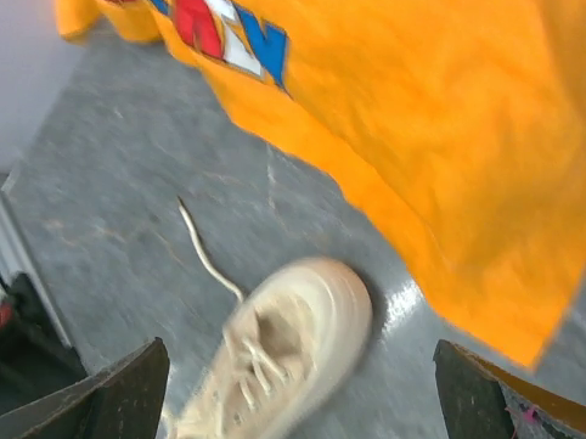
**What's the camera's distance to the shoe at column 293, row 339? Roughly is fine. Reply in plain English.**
0.37 metres, roughly.

